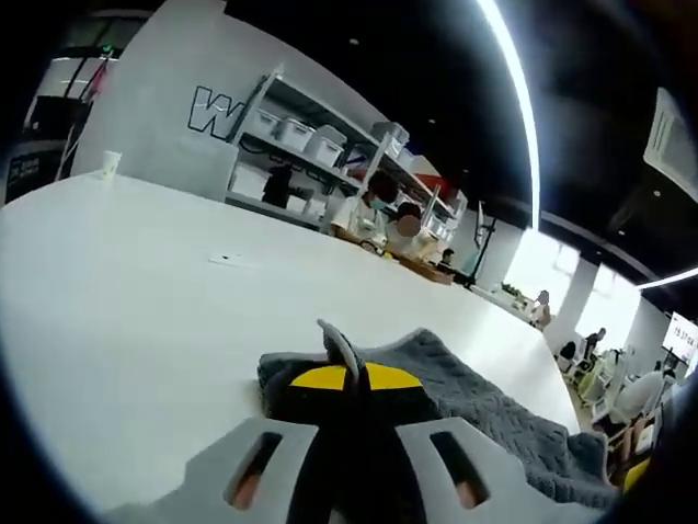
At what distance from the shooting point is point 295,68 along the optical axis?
6.387ft

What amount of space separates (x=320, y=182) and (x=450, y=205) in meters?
3.013

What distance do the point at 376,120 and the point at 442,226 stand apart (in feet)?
7.641

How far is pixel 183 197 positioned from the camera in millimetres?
586

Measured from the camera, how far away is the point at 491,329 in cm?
64.1

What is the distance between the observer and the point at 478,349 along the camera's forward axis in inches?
16.04

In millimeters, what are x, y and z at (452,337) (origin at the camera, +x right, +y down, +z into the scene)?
(210, 154, 424)

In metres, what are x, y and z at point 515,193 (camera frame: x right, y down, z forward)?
(3.317, -1.369, 3.609)

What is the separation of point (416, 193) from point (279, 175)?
253.2 centimetres

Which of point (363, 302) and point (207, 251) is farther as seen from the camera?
point (363, 302)

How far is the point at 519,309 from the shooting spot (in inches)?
101.69

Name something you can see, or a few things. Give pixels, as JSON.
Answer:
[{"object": "table", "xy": [129, 328]}]

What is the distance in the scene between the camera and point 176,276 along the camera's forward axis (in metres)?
0.209

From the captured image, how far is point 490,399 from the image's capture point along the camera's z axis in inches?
7.11

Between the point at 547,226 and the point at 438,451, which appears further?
the point at 547,226

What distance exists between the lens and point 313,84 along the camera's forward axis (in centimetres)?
218.9

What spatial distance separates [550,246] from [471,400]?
19.832 feet
